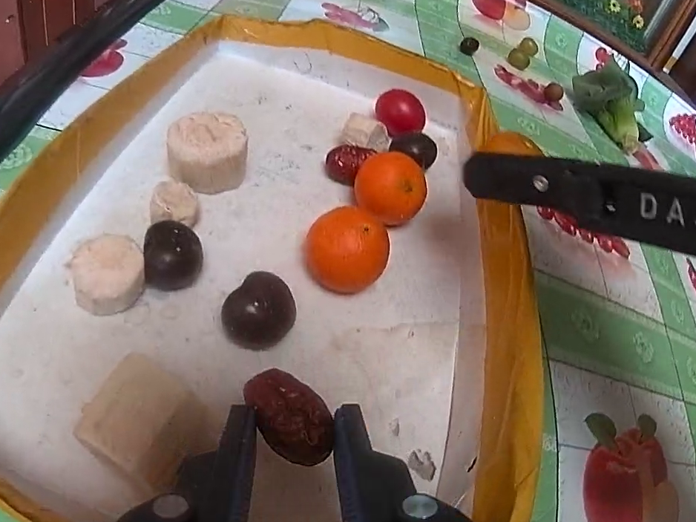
(1) Explaining to a person looking back at the camera: is the dark round fruit at column 173, row 256 on their right or left relative to the dark red date at column 292, row 413?
Solution: right
(2) Which is safer from a crop that removes the top part of the photo, the dark red date at column 292, row 413 or the dark round fruit at column 173, row 256?
Solution: the dark red date
(3) If a grayscale depth render shows close things white and distant things black, which would be blacker, the red tomato at column 395, row 109 or the dark red date at column 292, row 413?
Solution: the red tomato
(4) Suppose the gripper picks items starting from the bottom of the frame and working up. Which of the dark round fruit at column 173, row 256 or the dark red date at column 292, row 413 does it pick second?
Solution: the dark round fruit
(5) Name the side of the dark red date at column 292, row 413 where the dark round fruit at column 173, row 256 is, right or left.
Solution: left
